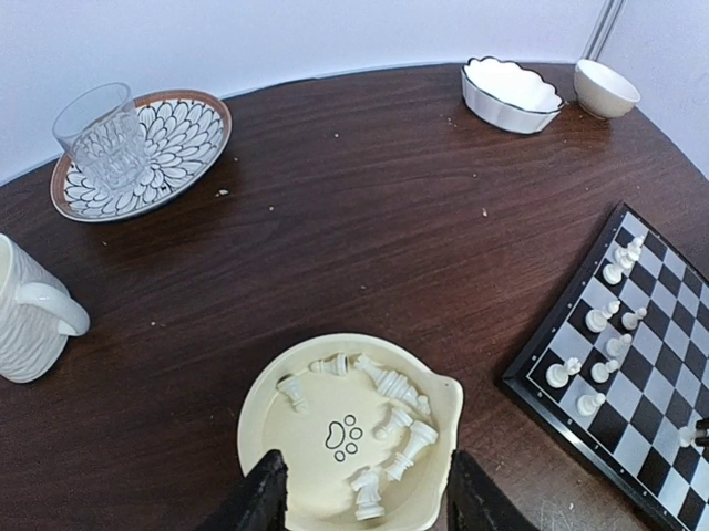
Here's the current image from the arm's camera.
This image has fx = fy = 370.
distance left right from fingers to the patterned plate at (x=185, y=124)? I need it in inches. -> 8.3 inches left
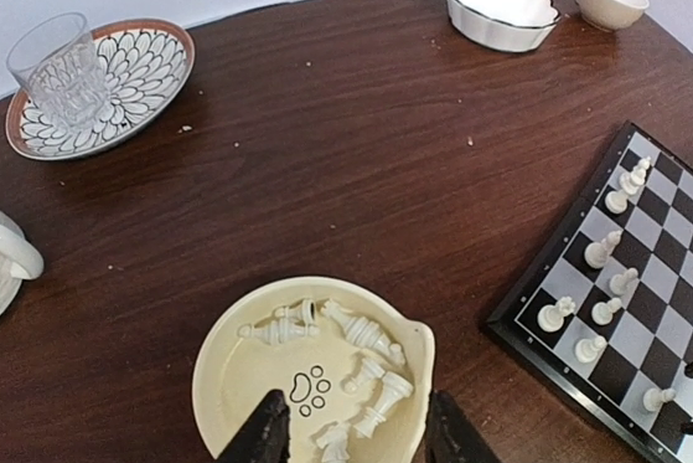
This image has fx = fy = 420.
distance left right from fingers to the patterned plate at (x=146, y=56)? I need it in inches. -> 9.0 inches left
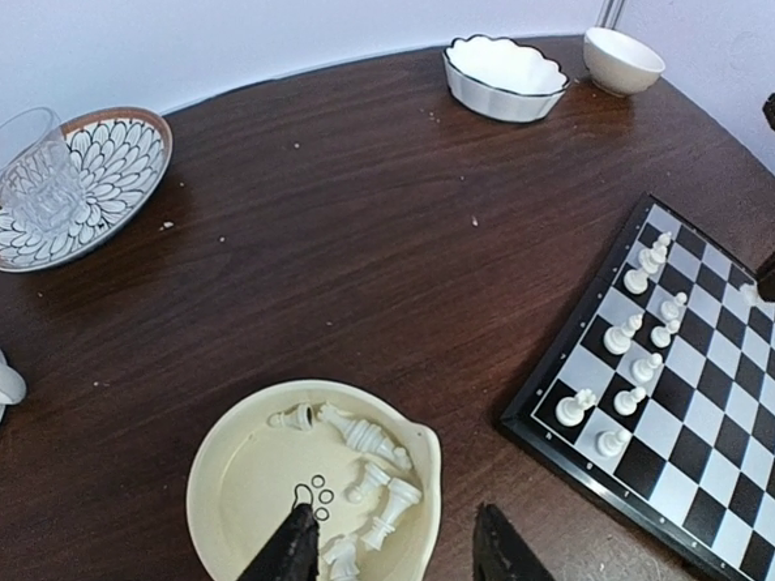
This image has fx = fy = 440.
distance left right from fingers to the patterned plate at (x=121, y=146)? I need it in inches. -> 10.8 inches left
